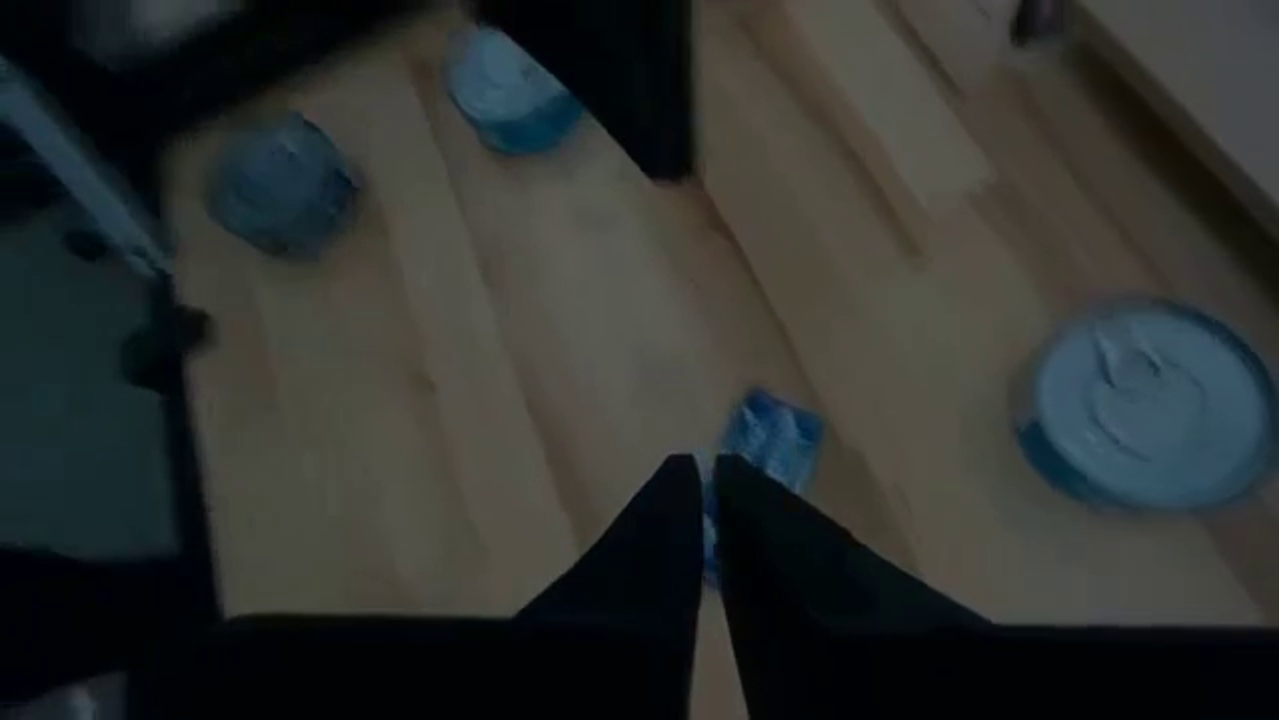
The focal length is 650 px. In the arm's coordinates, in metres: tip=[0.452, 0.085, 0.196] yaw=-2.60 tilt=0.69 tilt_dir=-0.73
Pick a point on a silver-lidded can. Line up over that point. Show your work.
Silver-lidded can: at (1144, 401)
Going straight down, the gripper lands at: (775, 532)
Gap right in the picture ≈ 0.150 m
Gap up in the picture ≈ 0.048 m
Picture right, in the arm's axes = (cos(yaw), sin(yaw)) = (cos(-2.60), sin(-2.60)) = (-0.857, -0.516)
Picture up, in the arm's axes = (-sin(yaw), cos(yaw)) = (0.516, -0.857)
Move = gap right × picture right + gap up × picture up = 0.150 × (-0.857, -0.516) + 0.048 × (0.516, -0.857) = (-0.104, -0.119) m
New position = tip + move = (0.452, 0.085) + (-0.104, -0.119) = (0.348, -0.034) m
Distance to move = √((-0.104)² + (-0.119)²) = 0.158 m
Lined up before moving (within 0.02 m)? 0.158 ≥ 0.02, so no
